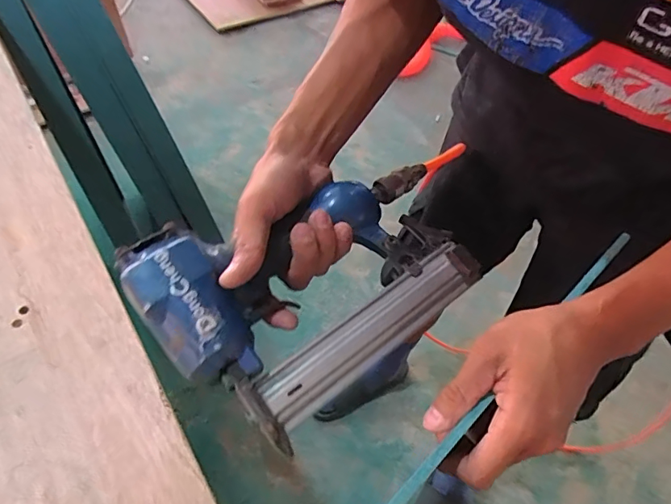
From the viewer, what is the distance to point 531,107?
478 millimetres

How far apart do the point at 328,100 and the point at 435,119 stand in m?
1.521

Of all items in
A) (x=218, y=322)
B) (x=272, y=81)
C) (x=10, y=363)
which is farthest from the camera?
(x=272, y=81)

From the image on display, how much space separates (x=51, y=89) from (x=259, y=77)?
116.9 cm

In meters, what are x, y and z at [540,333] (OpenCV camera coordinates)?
(0.133, 0.052, 0.311)

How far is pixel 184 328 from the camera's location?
0.308 metres

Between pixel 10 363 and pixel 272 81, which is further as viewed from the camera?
pixel 272 81

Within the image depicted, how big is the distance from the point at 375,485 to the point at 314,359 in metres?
0.860

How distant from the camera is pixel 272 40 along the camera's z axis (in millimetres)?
1994

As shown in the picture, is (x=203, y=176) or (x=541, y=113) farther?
(x=203, y=176)

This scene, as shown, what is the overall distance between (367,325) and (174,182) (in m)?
0.722

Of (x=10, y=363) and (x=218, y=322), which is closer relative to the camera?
(x=218, y=322)

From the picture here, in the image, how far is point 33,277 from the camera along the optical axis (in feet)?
1.325

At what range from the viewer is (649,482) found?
1116 millimetres

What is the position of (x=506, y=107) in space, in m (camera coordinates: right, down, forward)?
(0.181, -0.154, 0.512)

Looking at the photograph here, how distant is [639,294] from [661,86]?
0.424ft

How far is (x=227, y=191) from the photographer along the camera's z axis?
1656 millimetres

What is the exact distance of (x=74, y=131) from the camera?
84.0 centimetres

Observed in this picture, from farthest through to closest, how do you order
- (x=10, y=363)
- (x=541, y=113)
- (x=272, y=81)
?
(x=272, y=81), (x=541, y=113), (x=10, y=363)

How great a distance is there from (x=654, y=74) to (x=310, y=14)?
209.9 cm

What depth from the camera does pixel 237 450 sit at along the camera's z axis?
1083 millimetres

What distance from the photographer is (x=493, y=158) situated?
563mm

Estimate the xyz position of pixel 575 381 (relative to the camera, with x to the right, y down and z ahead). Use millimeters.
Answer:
(152, 82, 305)
